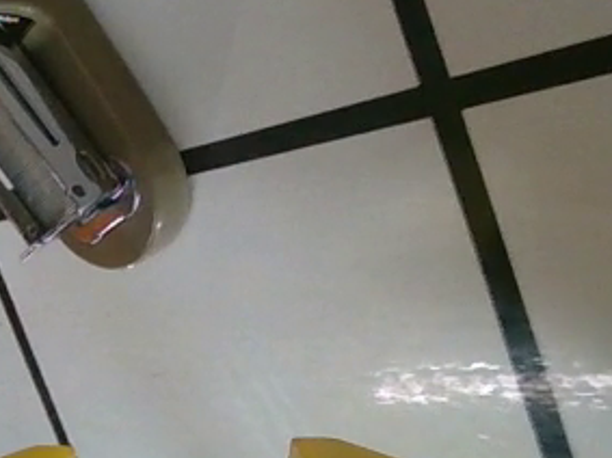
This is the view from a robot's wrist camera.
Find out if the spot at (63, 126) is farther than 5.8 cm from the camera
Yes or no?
Yes.
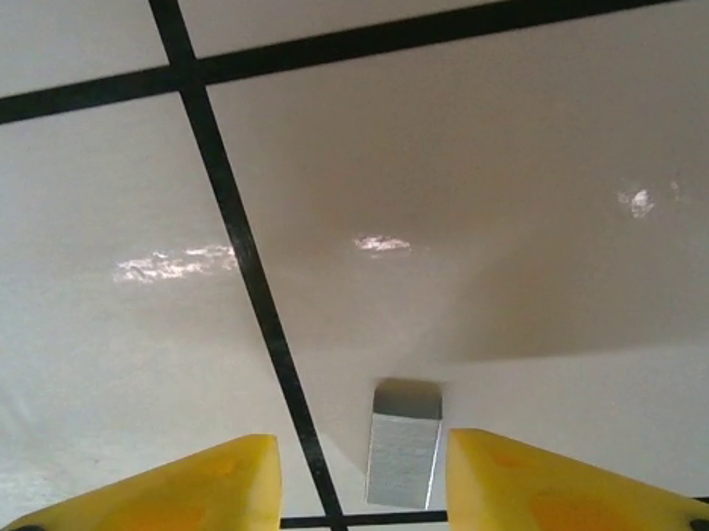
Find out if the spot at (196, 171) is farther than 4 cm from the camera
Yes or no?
Yes.
